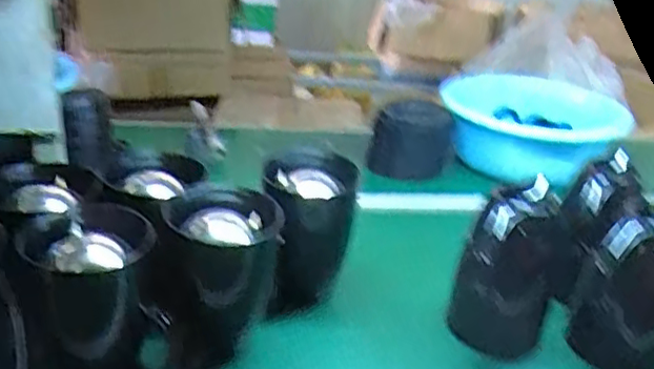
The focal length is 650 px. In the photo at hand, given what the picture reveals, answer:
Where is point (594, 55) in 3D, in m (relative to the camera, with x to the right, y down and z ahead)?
(0.850, -0.411, 2.088)

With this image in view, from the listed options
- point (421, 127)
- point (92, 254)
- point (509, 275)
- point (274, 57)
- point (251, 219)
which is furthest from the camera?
point (274, 57)

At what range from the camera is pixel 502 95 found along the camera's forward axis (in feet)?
5.11

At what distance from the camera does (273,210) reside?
755 mm

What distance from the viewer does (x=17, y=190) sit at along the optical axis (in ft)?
2.58

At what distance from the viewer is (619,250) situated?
0.77m

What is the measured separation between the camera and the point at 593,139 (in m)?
1.29

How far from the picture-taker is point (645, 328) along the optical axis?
0.80m

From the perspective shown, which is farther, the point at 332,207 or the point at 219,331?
the point at 332,207

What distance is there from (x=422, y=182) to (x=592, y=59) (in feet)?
3.27

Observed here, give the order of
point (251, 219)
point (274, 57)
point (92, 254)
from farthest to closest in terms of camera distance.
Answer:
point (274, 57), point (251, 219), point (92, 254)

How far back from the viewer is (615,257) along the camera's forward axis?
77.4 cm

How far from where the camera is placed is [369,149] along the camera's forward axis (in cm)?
138.5

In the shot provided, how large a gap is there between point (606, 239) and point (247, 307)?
1.455ft

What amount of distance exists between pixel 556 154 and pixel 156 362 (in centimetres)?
89.9

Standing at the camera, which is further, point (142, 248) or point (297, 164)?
point (297, 164)

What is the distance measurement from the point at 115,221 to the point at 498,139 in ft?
2.83

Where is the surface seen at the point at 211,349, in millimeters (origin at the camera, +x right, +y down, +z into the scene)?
(-144, 207, 811)

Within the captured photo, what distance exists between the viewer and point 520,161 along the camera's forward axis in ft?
4.47

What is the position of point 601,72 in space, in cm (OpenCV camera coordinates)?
(87.6, -35.8, 209.3)

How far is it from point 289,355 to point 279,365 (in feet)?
0.06

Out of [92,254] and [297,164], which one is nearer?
[92,254]

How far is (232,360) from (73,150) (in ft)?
1.79
